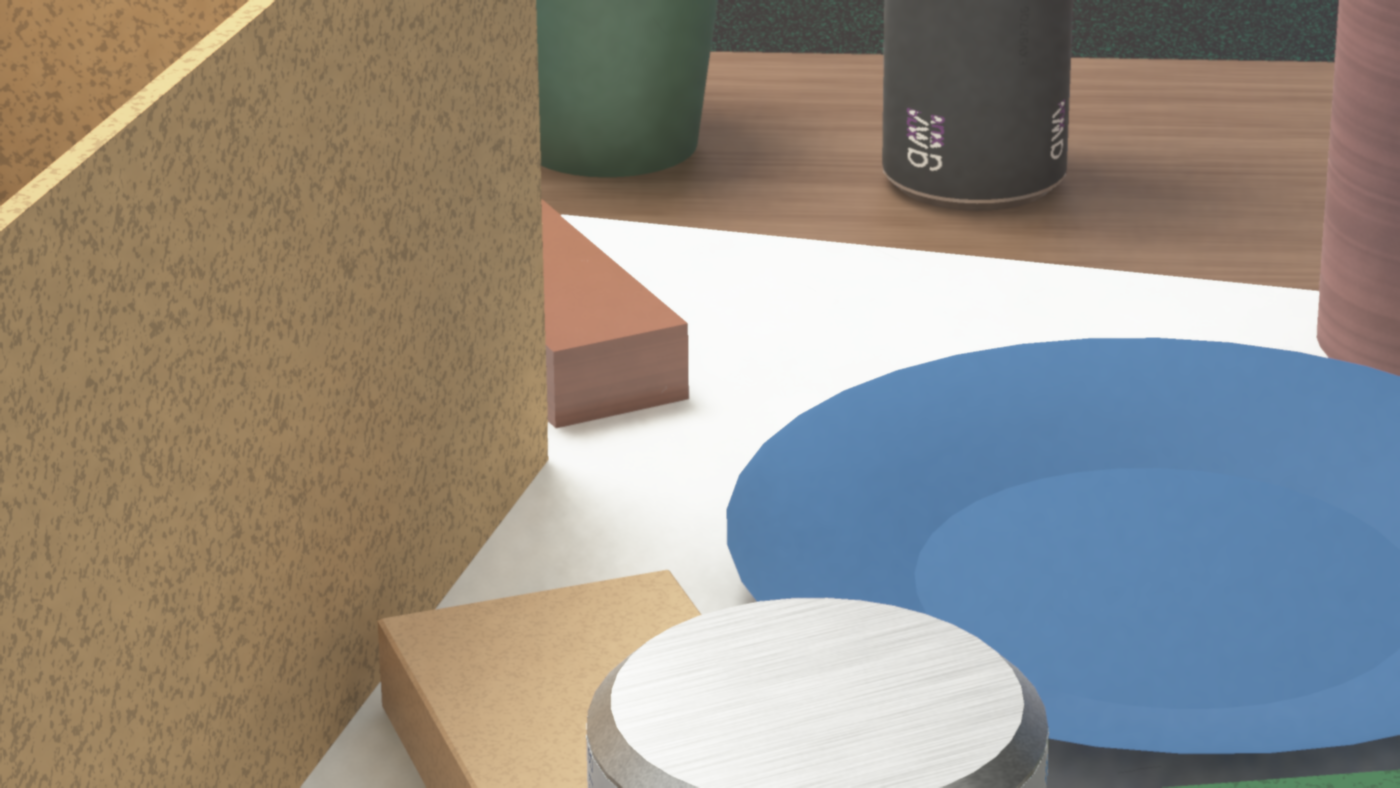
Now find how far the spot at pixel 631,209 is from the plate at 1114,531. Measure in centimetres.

Around 23.9 cm

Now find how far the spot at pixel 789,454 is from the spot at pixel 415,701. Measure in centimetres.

Around 14.0 cm

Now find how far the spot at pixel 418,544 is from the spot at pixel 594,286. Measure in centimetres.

Around 14.4 cm

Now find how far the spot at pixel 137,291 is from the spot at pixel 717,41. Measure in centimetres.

Around 267.8 cm

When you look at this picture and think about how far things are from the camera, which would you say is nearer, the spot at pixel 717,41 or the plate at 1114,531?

The plate at 1114,531

